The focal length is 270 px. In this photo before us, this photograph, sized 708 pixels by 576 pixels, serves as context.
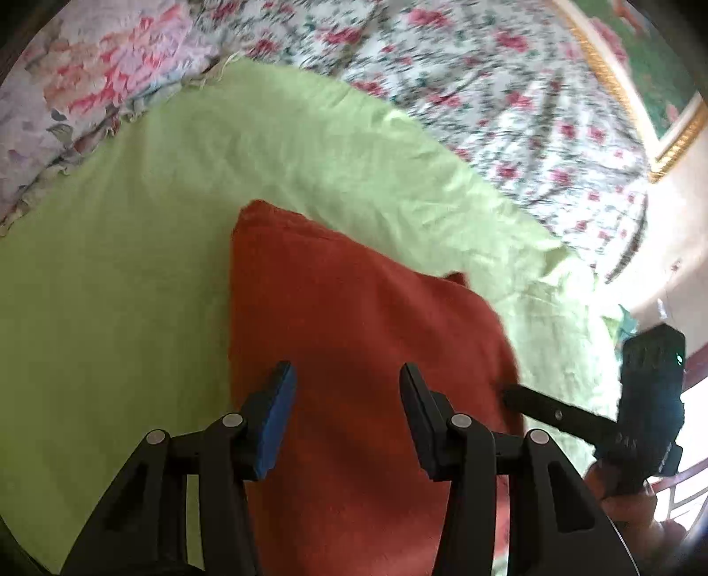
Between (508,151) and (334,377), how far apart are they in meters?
0.429

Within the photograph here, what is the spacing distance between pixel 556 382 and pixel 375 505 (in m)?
0.370

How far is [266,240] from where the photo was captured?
16.0 cm

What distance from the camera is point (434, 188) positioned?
0.318 meters

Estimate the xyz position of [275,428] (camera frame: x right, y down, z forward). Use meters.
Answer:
(-0.025, 0.044, 0.083)

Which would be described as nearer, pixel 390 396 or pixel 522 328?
pixel 390 396

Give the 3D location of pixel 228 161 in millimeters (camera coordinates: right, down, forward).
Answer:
(-108, -122, 205)

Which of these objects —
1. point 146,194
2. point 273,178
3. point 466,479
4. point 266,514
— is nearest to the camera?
point 466,479

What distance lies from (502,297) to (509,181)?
221mm

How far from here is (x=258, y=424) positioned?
7.5 cm

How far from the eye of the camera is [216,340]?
0.495 feet

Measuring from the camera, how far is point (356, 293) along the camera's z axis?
0.172 metres

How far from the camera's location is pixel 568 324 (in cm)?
39.4

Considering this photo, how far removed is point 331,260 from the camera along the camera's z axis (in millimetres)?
175

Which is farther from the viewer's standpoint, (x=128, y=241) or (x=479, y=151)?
(x=479, y=151)

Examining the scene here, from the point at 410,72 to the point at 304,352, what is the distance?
36.9 centimetres

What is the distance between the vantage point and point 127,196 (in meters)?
0.149

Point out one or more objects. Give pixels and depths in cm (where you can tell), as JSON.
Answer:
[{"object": "floral bedspread", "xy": [487, 89], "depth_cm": 25.8}, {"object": "rust-red fuzzy cloth", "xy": [354, 328], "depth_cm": 16.2}, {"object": "light green sheet", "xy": [111, 266]}]
